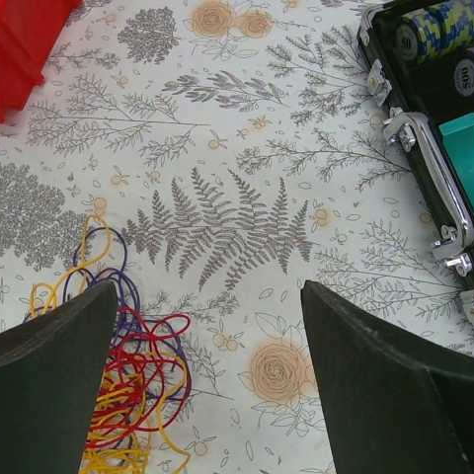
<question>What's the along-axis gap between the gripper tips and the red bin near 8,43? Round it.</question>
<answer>For the fingertips to be even with the red bin near 8,43, the arm must advance 23 cm.</answer>
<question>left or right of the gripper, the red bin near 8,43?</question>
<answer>To reach the red bin near 8,43, the hand has to go left.</answer>
